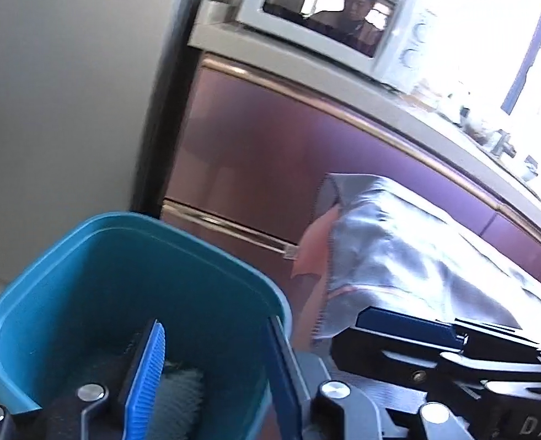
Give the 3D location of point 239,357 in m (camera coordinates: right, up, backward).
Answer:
(-0.026, -0.126, -0.295)

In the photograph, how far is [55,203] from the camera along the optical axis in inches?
23.30

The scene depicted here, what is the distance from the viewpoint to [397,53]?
677mm

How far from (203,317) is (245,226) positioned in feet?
1.406

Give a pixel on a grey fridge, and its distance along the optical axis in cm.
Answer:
[32,50], 41.4 cm

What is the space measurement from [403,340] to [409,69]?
77.7cm

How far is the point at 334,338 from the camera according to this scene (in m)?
0.130

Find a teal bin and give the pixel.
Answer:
[76, 293]

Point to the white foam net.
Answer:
(176, 414)

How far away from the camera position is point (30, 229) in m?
0.631

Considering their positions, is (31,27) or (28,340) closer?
(28,340)

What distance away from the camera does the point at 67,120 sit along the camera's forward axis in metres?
0.494

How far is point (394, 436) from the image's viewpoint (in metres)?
0.065

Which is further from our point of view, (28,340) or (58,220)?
(58,220)

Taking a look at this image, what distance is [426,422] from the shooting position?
0.065 metres

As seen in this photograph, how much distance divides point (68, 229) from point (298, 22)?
0.682m

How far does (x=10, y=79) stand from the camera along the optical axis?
438mm

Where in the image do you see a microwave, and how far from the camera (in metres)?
[336, 17], 0.657 metres

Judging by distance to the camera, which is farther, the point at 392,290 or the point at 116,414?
the point at 392,290

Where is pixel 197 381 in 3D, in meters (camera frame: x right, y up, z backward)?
(-0.070, -0.163, -0.310)

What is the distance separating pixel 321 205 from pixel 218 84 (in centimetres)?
27.2
